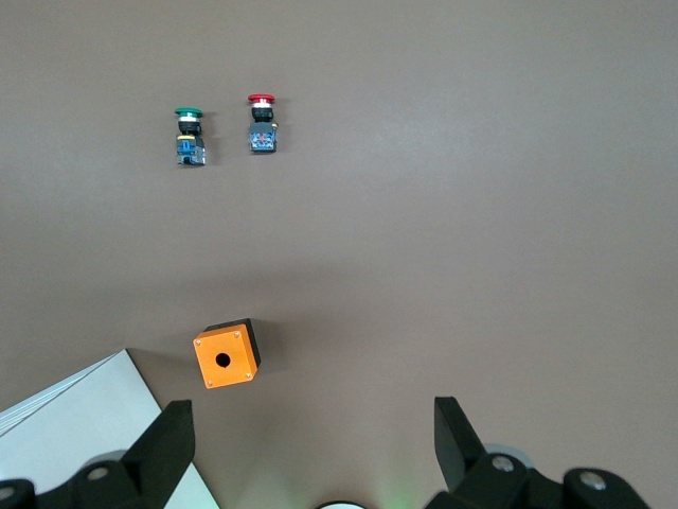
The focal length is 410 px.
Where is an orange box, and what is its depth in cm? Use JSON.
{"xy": [227, 350], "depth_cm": 59.3}
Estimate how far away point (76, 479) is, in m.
0.100
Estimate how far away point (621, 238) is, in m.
0.622
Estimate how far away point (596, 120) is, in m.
0.597
